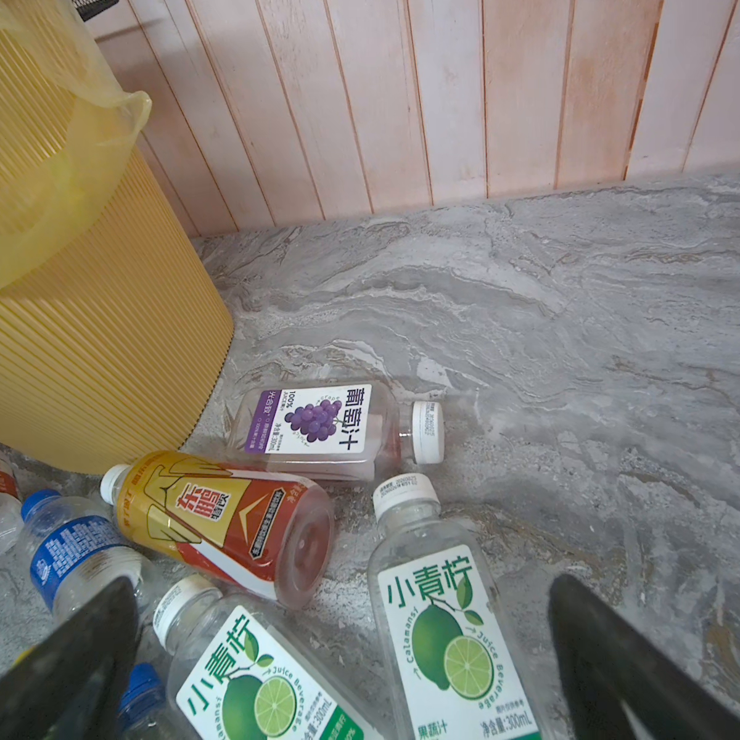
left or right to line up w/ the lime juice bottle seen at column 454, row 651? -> To reach the lime juice bottle seen at column 454, row 651, the hand has to go right.
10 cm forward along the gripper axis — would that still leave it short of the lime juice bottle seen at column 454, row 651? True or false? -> False
